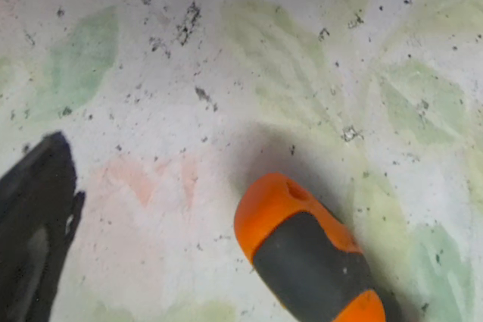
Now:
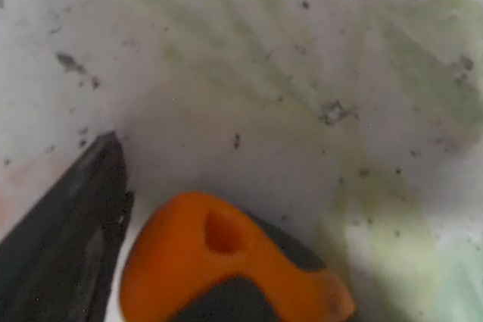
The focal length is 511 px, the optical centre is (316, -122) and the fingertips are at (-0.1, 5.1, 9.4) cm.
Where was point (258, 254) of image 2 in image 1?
[314, 205]
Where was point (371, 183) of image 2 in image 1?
[369, 182]
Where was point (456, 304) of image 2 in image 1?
[419, 273]
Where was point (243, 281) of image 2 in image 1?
[308, 215]
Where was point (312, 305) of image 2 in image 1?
[343, 238]
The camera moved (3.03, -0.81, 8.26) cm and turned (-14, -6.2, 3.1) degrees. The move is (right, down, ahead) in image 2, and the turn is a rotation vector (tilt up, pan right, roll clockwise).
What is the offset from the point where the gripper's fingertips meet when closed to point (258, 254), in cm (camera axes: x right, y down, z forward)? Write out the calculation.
Match in image 1: (314, 205)
Lens distortion: small
Corrected for the turn = (314, 205) rotated by (14, 6.2, -3.1) degrees = (380, 50)
Disparity in y = 50 - 254 = -204 px
Pixels from centre = 50 - (-122) = 172 px
Depth = (focal length × move down - pixels from centre × move ahead) / disparity = (511 × (-0.81) - 172 × 8.26) / (-204) = (-413.91 - 1420.72) / (-204) = -1834.63 / (-204) = 9.0 cm
Right of the camera ≈ -1.0 cm
Down from the camera ≈ 6.2 cm
From the fingertips = (right, down, depth) - fingertips = (-1.0, 6.2, 9.0) - (-0.1, 5.1, 9.4) = (-0.9, 1.1, -0.4) cm
Would closing now pinch that exact spot? yes
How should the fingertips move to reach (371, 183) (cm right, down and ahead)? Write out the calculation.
Match in image 1: (369, 182)
Lens distortion: small
Corrected for the turn = (369, 182) rotated by (14, 6.2, -3.1) degrees = (429, 31)
Disparity in y = 31 - 183 = -152 px
Pixels from centre = 31 - (-122) = 153 px
Depth = (focal length × move down - pixels from centre × move ahead) / disparity = (511 × (-0.81) - 153 × 8.26) / (-152) = (-413.91 - 1263.78) / (-152) = -1677.69 / (-152) = 11.0 cm
Right of the camera ≈ 1.2 cm
Down from the camera ≈ 6.2 cm
From the fingertips = (right, down, depth) - fingertips = (1.2, 6.2, 11.0) - (-0.1, 5.1, 9.4) = (1.3, 1.1, 1.6) cm
Would closing now pinch that exact spot? maybe
